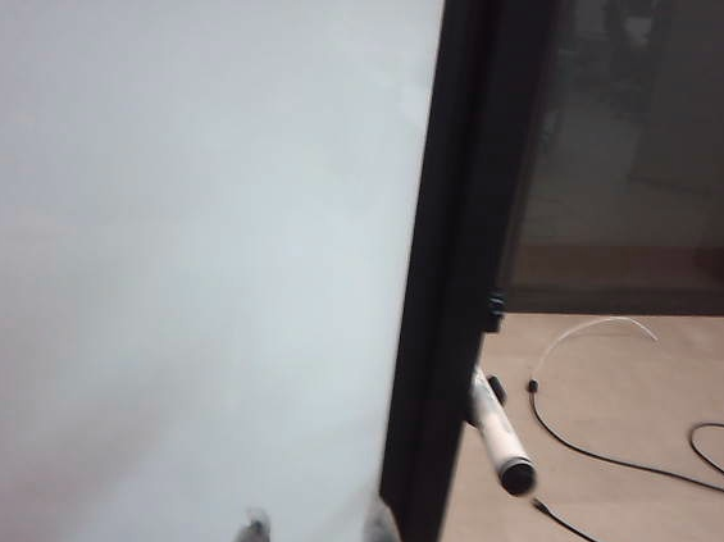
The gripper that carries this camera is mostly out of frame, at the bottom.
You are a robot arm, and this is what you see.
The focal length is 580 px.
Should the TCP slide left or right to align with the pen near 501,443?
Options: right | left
right
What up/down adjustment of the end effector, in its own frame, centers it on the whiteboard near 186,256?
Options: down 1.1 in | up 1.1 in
down 1.1 in
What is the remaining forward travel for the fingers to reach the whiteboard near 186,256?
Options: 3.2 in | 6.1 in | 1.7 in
6.1 in
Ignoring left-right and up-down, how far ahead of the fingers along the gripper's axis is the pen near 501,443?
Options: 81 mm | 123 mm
123 mm
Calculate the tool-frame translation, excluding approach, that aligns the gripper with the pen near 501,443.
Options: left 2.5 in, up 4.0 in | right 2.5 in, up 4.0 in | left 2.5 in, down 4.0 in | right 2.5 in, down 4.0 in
right 2.5 in, down 4.0 in
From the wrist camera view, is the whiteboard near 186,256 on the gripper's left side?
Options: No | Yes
Yes
